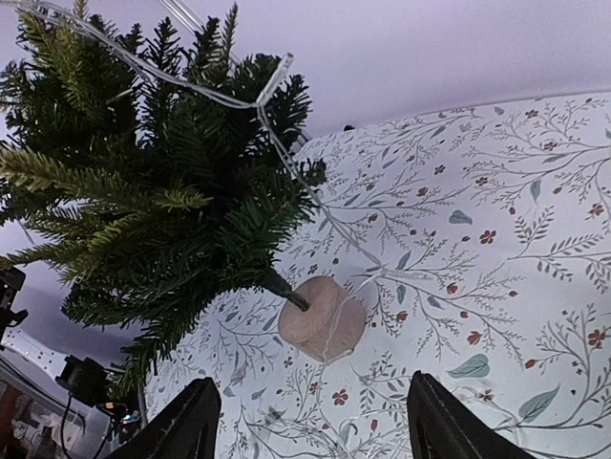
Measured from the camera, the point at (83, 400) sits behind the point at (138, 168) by 28.2 cm.
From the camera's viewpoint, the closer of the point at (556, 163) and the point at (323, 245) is the point at (556, 163).
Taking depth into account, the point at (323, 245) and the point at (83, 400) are 52.9 cm apart.
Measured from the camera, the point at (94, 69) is 15.1 cm away.
